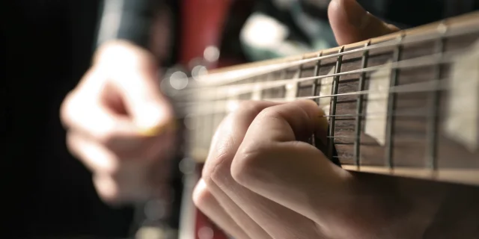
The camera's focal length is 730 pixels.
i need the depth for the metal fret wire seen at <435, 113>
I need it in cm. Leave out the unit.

23.7

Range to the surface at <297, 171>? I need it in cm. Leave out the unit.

25.7

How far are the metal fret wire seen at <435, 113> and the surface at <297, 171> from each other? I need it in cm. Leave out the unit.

5.2

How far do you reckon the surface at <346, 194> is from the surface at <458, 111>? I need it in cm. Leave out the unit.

5.0

